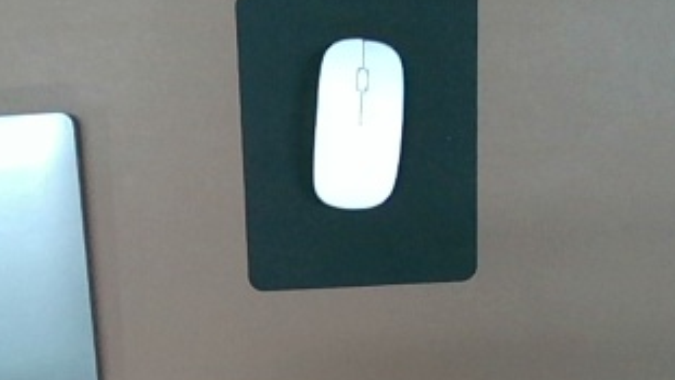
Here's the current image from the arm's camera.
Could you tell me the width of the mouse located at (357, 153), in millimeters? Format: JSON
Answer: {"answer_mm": 59}
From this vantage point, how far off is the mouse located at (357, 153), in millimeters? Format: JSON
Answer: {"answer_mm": 569}
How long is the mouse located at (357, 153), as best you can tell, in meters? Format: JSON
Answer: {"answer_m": 0.113}
